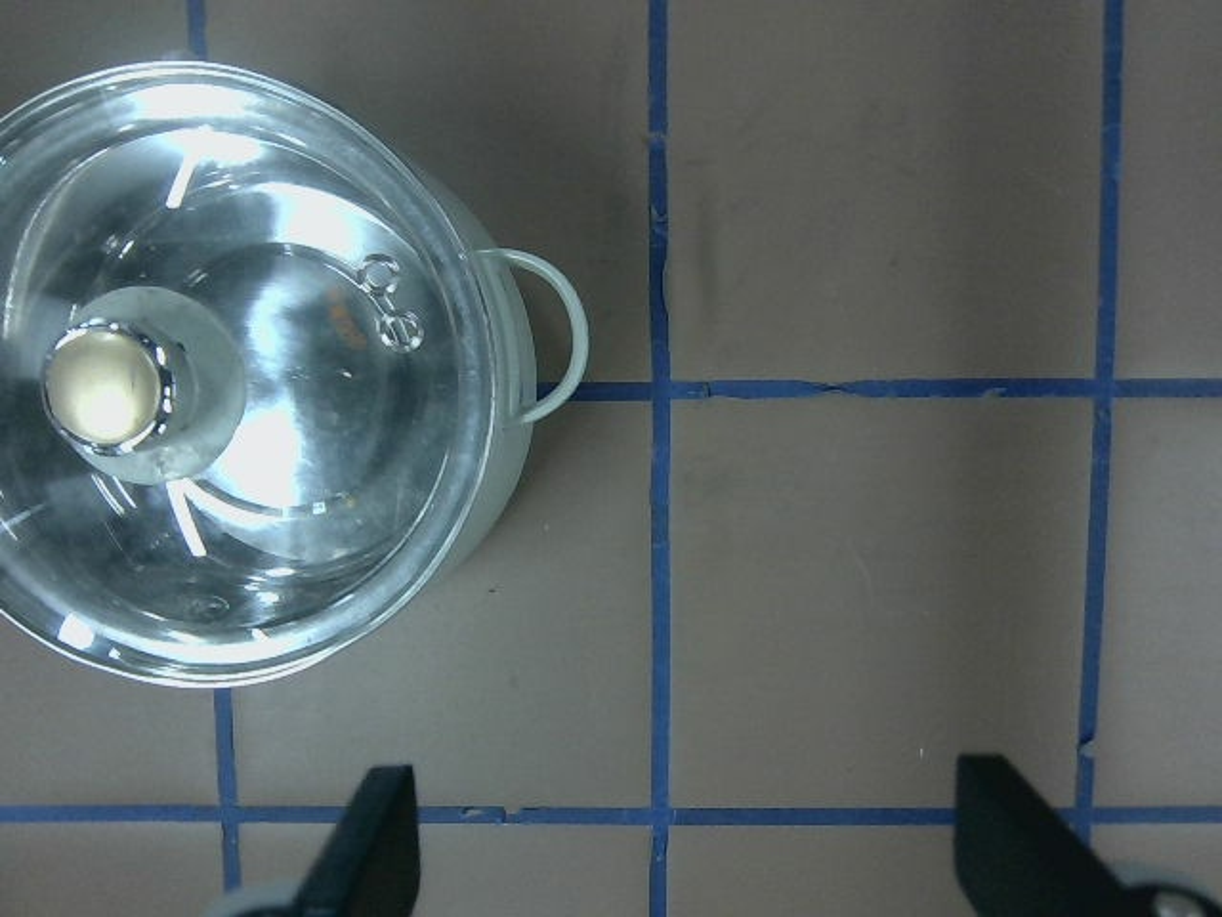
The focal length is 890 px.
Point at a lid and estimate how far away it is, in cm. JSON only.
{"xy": [333, 469], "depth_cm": 41.8}
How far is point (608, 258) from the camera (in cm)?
46.9
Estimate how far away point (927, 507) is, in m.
0.48
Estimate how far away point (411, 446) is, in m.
0.43
